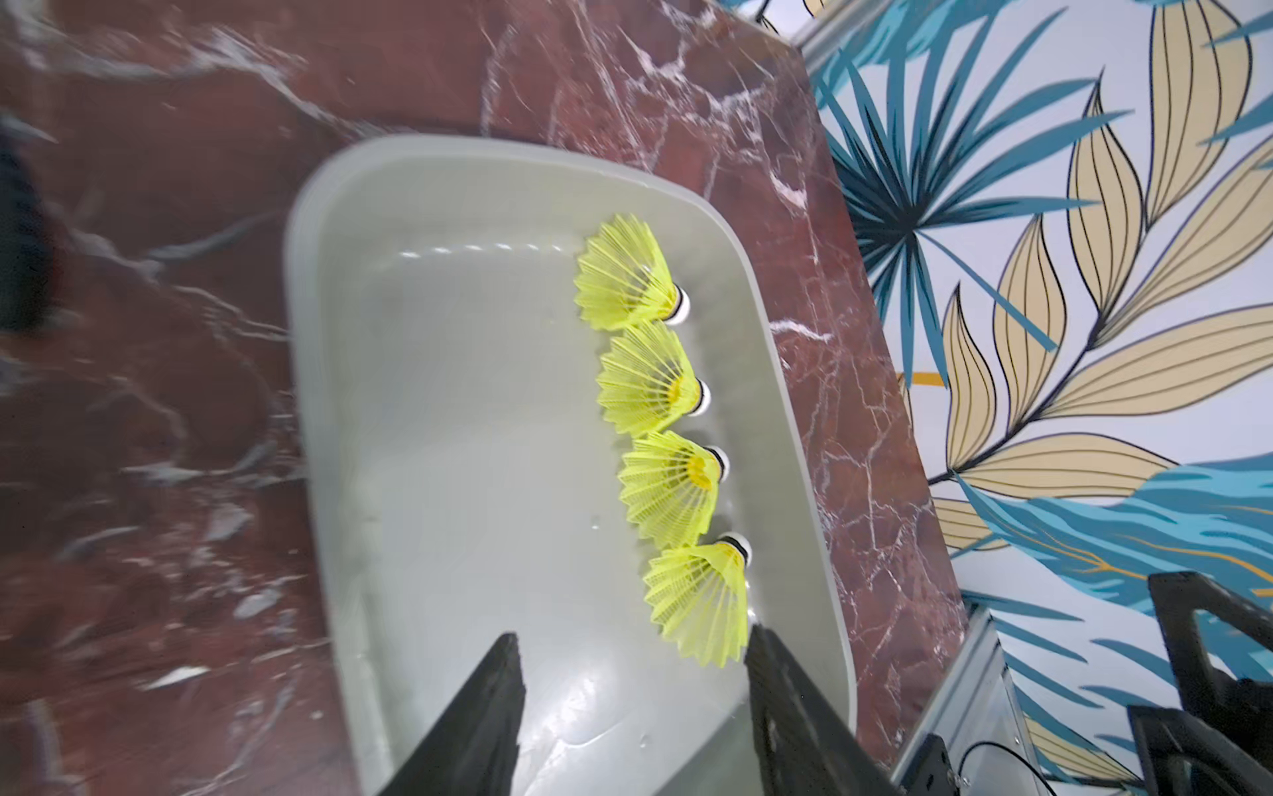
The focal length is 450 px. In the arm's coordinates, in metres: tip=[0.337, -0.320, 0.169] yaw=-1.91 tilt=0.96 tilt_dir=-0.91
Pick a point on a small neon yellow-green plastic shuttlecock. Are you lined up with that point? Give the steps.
Small neon yellow-green plastic shuttlecock: pixel (696, 582)
Spot straight below the gripper: (440, 590)
Error right in the picture: about 0.154 m
Error up in the picture: about -0.003 m
Picture right, in the arm's axes = (cos(yaw), sin(yaw)) = (cos(-1.91), sin(-1.91)) = (-0.333, -0.943)
Picture up, in the arm's axes = (-sin(yaw), cos(yaw)) = (0.943, -0.333)
Move = error right * picture right + error up * picture up = 0.154 * (-0.333, -0.943) + (-0.003) * (0.943, -0.333) = (-0.054, -0.144) m
New position = tip + move = (0.337, -0.320) + (-0.054, -0.144) = (0.283, -0.464) m
Length of the move = sqrt((-0.054)^2 + (-0.144)^2) = 0.154 m
Lined up (within 0.02 m)? 0.154 >= 0.02, so no
